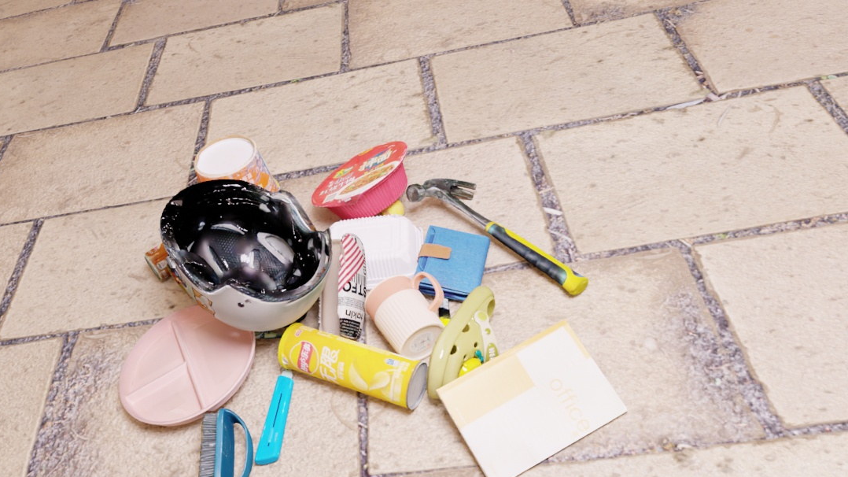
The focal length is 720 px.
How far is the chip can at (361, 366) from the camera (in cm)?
103.8
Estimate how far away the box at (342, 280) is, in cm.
111.5
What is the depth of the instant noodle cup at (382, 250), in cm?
119.3
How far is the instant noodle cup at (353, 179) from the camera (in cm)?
125.8
